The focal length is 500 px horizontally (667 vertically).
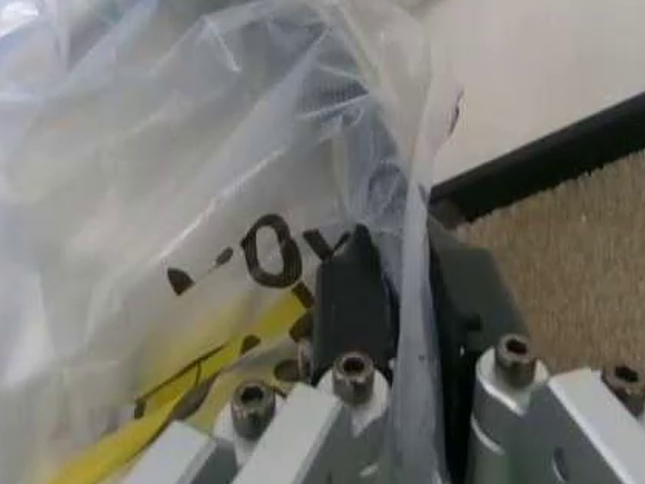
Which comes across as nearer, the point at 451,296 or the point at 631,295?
the point at 451,296

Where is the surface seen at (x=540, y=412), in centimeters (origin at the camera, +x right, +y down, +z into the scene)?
(3.6, 2.1, 8.1)

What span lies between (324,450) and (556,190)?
0.461 m

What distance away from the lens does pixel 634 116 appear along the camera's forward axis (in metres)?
0.430

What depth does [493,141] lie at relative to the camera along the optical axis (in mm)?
451

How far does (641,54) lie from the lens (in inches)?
15.69

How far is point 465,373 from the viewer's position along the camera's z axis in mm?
95

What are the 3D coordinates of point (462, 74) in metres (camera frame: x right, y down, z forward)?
(0.115, -0.103, 0.407)

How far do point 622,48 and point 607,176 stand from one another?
9.5 cm

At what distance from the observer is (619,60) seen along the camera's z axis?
402 mm

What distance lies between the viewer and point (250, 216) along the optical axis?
0.519 ft

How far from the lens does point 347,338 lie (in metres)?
0.098

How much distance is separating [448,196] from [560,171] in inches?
4.16

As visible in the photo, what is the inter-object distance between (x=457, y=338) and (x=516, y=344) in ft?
0.035

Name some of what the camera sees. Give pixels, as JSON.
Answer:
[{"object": "bag", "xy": [158, 144]}]

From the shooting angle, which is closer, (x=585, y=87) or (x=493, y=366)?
(x=493, y=366)

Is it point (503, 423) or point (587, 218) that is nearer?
point (503, 423)

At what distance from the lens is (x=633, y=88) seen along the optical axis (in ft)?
1.373
